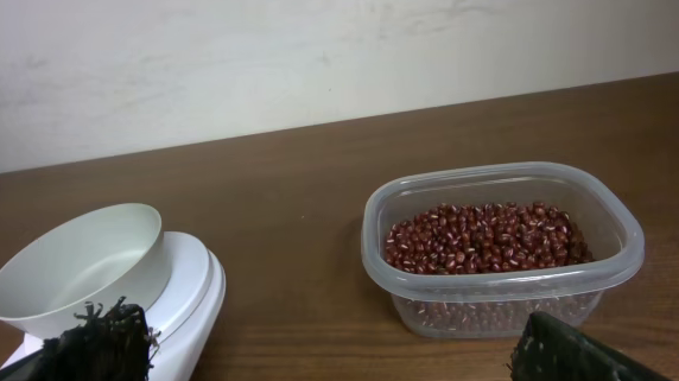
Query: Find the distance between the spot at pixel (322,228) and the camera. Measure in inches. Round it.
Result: 15
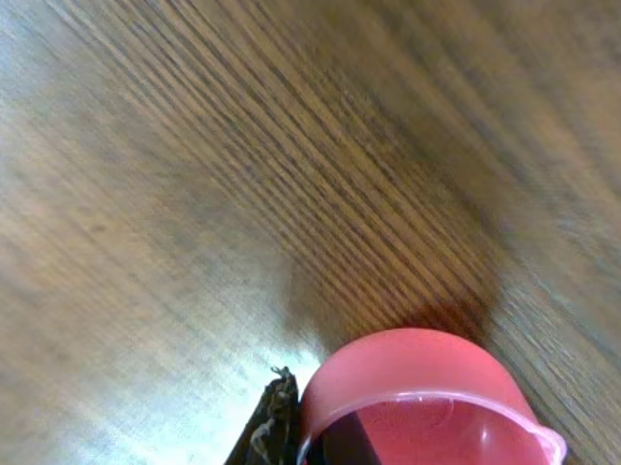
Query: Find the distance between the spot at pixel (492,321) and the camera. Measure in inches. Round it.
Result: 4
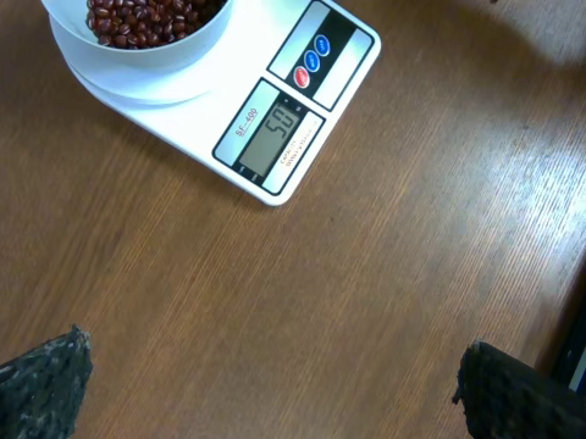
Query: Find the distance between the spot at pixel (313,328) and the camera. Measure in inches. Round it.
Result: 11
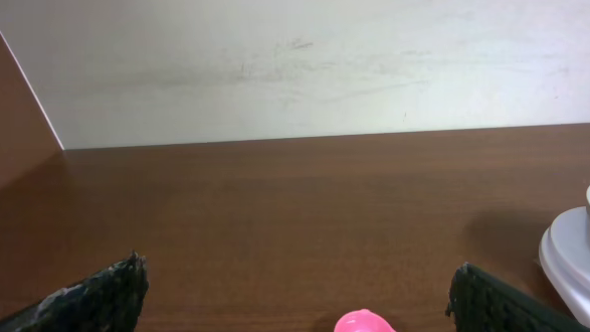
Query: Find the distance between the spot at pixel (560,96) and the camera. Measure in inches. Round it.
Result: 22
